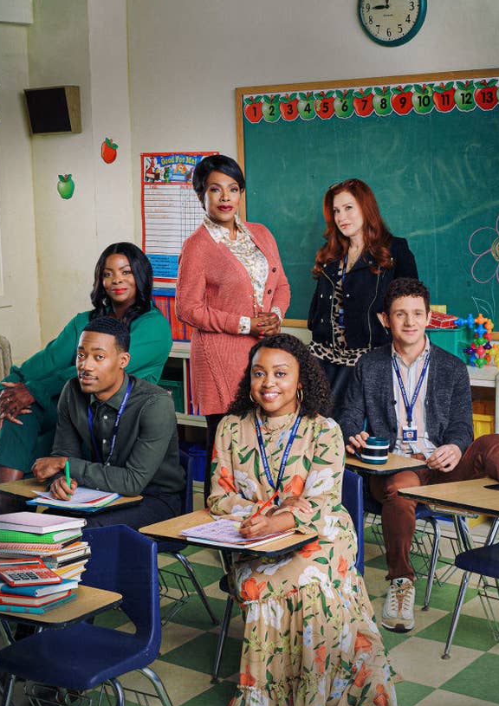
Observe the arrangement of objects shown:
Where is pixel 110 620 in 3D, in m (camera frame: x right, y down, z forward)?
(-0.54, 1.04, 3.98)

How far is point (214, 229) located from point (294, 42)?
5.17 feet

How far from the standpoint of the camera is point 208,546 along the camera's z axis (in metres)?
2.92

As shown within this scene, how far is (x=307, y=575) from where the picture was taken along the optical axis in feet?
10.2

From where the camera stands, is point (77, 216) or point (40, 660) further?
point (77, 216)

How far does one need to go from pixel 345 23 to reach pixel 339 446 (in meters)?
2.86

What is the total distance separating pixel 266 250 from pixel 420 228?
980 mm

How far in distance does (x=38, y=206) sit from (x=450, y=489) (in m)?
3.82

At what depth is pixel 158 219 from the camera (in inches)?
243

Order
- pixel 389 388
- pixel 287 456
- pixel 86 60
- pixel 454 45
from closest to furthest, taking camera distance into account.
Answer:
pixel 287 456
pixel 389 388
pixel 454 45
pixel 86 60

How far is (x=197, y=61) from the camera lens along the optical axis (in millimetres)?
5898

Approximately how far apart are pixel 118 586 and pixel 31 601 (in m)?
0.36

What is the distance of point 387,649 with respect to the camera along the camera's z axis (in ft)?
12.1

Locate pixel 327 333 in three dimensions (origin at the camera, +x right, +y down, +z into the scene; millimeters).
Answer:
(359, -92, 4754)

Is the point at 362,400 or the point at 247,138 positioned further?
the point at 247,138

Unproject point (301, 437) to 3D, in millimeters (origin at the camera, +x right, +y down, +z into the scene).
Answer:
(165, 271, 3276)

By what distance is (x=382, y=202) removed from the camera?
530 cm

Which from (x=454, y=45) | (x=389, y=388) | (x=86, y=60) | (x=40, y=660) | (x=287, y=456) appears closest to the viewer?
(x=40, y=660)

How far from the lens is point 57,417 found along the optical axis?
150 inches

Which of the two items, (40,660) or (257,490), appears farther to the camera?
(257,490)

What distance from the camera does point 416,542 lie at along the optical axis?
15.3 ft

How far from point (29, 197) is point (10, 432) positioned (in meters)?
2.79

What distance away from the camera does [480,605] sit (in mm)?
4122
